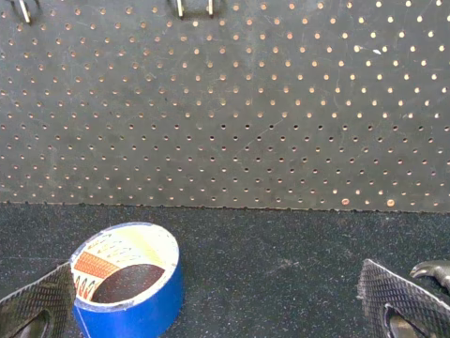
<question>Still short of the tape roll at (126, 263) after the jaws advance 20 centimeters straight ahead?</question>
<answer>No.</answer>
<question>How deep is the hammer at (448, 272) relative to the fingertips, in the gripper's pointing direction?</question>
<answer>121 millimeters.</answer>
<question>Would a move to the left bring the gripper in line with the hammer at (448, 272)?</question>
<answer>No.</answer>
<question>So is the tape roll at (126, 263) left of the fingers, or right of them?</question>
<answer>Left.</answer>
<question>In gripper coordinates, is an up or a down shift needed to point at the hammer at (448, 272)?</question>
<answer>Down.</answer>
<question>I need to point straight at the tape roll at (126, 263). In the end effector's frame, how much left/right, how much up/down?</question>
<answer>Left by 91 millimeters, down by 145 millimeters.</answer>
